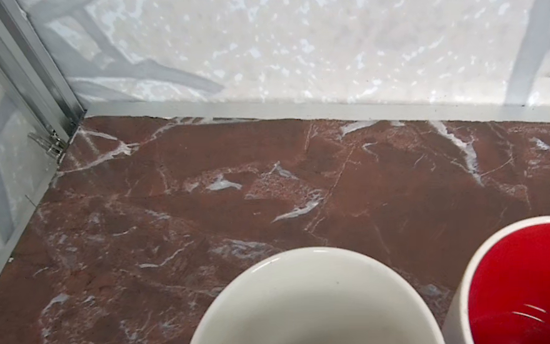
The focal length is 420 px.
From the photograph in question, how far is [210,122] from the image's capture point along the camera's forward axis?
1.138ft

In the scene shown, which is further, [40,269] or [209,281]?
[40,269]

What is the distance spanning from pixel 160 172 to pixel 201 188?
36mm

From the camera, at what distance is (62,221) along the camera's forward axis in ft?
1.001

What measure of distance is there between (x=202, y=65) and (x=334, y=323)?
0.826ft

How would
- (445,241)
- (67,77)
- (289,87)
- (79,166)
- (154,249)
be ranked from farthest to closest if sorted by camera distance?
1. (67,77)
2. (289,87)
3. (79,166)
4. (154,249)
5. (445,241)

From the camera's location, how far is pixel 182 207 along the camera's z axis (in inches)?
11.66

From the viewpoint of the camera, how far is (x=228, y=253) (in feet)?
0.872

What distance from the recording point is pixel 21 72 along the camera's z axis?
36.1 cm

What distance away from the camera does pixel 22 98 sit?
38.1 centimetres

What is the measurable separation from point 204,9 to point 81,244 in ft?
0.582

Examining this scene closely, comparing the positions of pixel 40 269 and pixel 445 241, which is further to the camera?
pixel 40 269

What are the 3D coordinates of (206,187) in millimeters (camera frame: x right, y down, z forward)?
(-46, 13, 304)

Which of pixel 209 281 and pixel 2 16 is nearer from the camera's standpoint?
pixel 209 281

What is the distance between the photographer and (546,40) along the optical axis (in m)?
0.300

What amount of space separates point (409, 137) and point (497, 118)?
7.7 centimetres

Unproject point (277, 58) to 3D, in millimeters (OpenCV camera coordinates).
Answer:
(5, -81, 352)

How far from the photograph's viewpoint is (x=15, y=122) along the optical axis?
0.387 meters

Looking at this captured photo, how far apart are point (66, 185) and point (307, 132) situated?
0.582ft

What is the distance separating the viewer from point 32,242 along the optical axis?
29.6 cm

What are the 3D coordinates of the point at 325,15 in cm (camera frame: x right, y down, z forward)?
(3.9, -10.3, 32.2)

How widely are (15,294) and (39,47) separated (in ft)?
0.620

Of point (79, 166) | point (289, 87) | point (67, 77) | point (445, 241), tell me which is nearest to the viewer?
point (445, 241)
